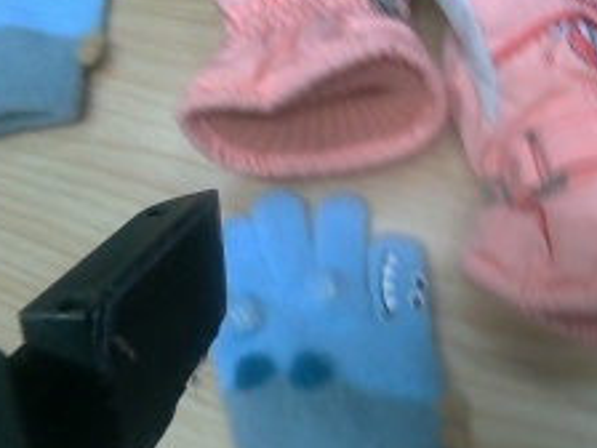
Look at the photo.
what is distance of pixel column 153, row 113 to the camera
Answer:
27.0 centimeters
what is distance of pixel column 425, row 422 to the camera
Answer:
17.8 centimeters
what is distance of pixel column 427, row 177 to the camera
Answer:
22.6 centimeters
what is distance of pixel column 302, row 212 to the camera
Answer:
22.5 centimeters
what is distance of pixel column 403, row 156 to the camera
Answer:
23.3 centimeters
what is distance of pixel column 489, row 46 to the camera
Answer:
19.3 centimeters
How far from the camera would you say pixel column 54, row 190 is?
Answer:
26.1 centimeters
